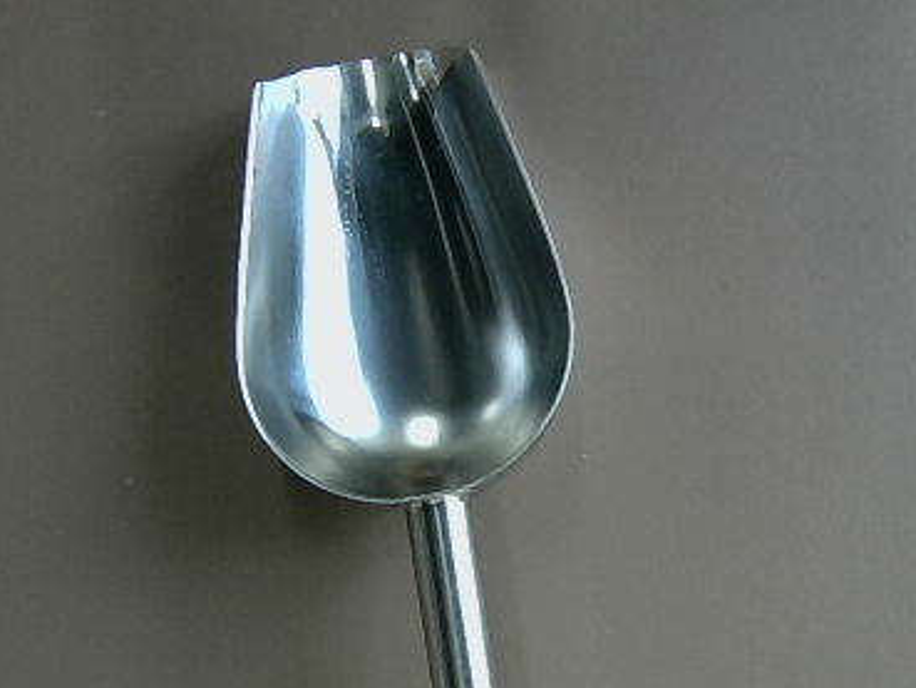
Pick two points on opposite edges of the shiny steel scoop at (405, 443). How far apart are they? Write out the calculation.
True span: about 7.5 cm
Edge pixels: (269, 443), (532, 443)
Span in pixels = 532 - 269 = 263 px
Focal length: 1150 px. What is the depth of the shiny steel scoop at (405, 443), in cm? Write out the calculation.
Distance from the camera = focal length * true span / span in pixels = 1150 * 7.5 / 263 = 32.8 cm
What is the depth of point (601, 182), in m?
0.368
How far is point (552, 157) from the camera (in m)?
0.367
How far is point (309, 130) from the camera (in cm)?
34.4
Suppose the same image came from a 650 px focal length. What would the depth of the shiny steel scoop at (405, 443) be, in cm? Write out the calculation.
Distance from the camera = focal length * true span / span in pixels = 650 * 7.5 / 263 = 18.5 cm
